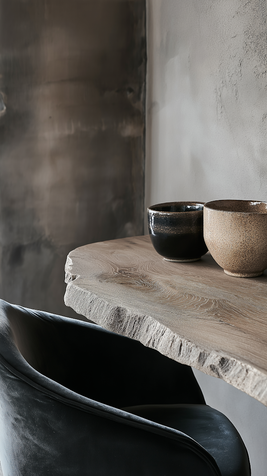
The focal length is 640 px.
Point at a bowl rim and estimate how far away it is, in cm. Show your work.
Position in the image: (175, 203)
Endpoints: (147, 209), (204, 206)
Span in the image = √((204 − 147)² + (209 − 206)²) = 57 px
Real span ≈ 11.5 cm
Depth = focal length × real span ÷ span in the image = 640 × 11.5 ÷ 57 = 129.1 cm
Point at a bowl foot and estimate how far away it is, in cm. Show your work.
Position in the image: (244, 274)
Endpoints: (224, 272), (261, 274)
Span in the image = √((261 − 224)² + (274 − 272)²) = 37 px
Real span ≈ 6.5 cm
Depth = focal length × real span ÷ span in the image = 640 × 6.5 ÷ 37 = 112.4 cm
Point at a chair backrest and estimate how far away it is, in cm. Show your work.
Position in the image: (100, 362)
Endpoints: (9, 323), (204, 399)
Span in the image = √((204 − 9)² + (399 − 323)²) = 209 px
Real span ≈ 39.3 cm
Depth = focal length × real span ÷ span in the image = 640 × 39.3 ÷ 209 = 120.3 cm
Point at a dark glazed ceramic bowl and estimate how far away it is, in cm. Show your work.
Position in the image: (177, 230)
Endpoints: (163, 203), (193, 261)
Span in the image = √((193 − 163)² + (261 − 203)²) = 65 px
Real span ≈ 12.4 cm
Depth = focal length × real span ÷ span in the image = 640 × 12.4 ÷ 65 = 122.1 cm
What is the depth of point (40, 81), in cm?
167.8
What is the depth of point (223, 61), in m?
1.459
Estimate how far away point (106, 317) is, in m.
1.026
